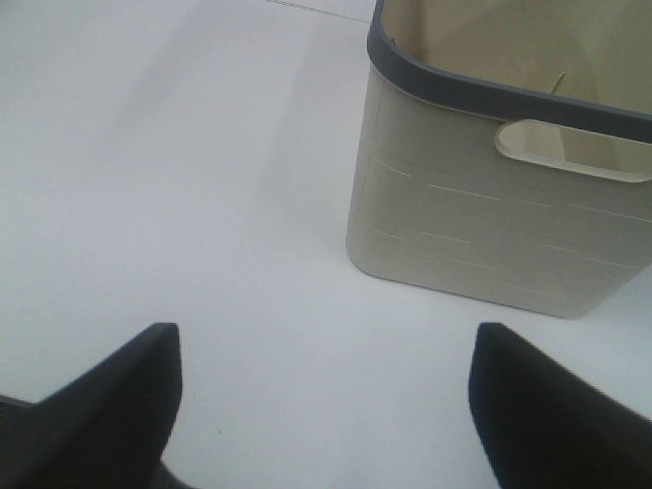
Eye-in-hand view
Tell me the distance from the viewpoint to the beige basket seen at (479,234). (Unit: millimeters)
366 mm.

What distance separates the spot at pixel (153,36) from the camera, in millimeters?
617 mm.

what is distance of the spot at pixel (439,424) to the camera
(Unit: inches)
14.5 in.

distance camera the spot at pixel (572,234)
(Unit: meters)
0.347 m.

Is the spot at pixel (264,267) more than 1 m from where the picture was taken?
No.

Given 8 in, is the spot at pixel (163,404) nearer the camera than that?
Yes.

